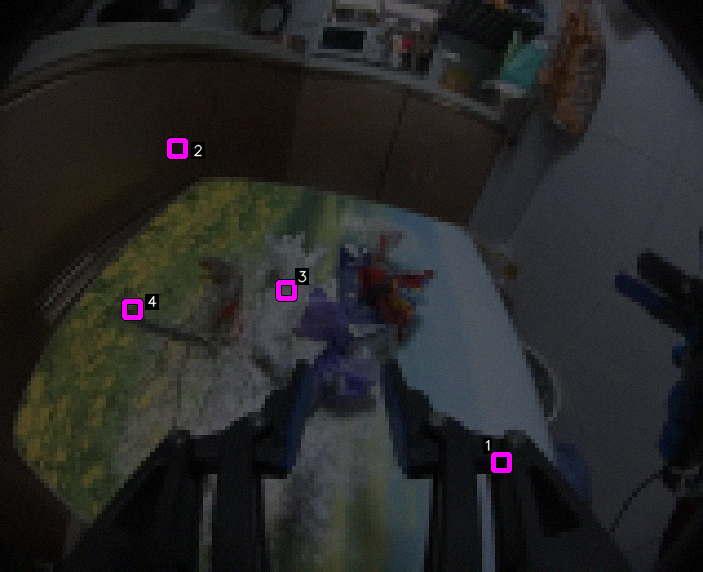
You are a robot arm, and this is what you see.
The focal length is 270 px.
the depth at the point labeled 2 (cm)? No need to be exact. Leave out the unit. 42
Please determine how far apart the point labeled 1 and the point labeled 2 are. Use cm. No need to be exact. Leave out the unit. 66
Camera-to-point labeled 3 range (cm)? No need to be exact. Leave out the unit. 25
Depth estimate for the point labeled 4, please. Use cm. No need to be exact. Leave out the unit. 22
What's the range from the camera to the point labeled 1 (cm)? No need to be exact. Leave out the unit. 6
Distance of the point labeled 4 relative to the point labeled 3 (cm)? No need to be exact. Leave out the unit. 18
